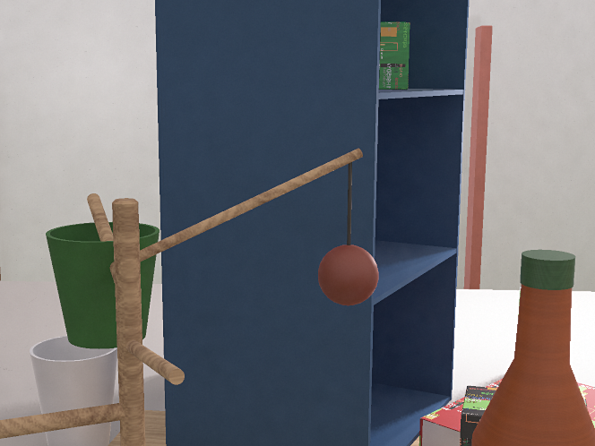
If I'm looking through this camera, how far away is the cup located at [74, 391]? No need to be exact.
~876 millimeters.
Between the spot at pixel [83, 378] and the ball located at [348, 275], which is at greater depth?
The spot at pixel [83, 378].
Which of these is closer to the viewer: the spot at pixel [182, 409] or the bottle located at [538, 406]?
The bottle located at [538, 406].
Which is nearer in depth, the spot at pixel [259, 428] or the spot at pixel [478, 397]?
The spot at pixel [478, 397].
